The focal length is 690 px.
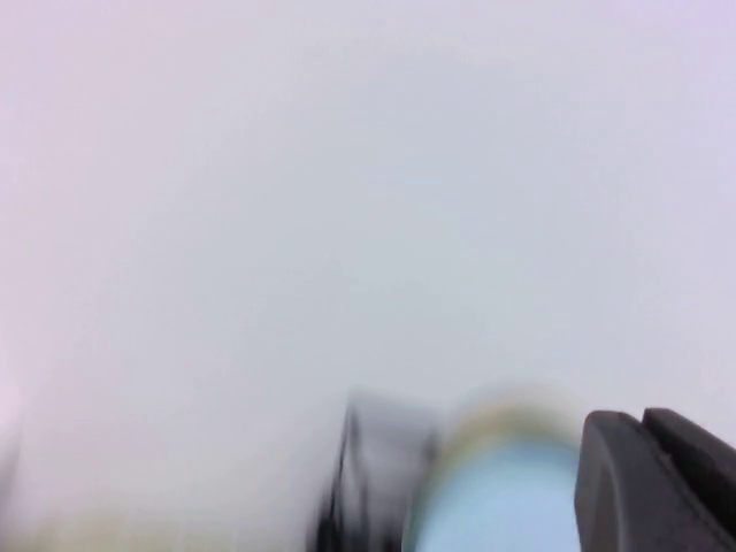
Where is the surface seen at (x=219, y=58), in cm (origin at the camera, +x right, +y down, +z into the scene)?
(-12.4, -19.5, 59.7)

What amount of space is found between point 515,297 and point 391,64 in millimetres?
240

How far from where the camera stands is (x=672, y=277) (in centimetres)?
64.6

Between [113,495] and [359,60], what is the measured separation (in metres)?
0.465

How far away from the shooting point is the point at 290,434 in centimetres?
66.4

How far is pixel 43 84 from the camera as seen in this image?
0.585 meters

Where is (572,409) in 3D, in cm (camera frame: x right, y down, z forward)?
(19.7, 11.7, 65.9)

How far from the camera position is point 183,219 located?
2.056 ft

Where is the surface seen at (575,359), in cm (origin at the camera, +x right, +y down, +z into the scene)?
(20.1, 7.0, 66.2)

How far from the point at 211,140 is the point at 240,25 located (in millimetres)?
100

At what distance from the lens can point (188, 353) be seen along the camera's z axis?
650 mm

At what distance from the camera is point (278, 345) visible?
652 millimetres

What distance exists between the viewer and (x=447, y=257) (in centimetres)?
64.4

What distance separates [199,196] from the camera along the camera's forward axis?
623mm

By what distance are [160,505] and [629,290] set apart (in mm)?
488

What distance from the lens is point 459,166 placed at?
2.069 ft

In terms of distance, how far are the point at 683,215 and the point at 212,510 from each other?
0.520 metres

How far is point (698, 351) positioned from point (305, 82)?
0.438m
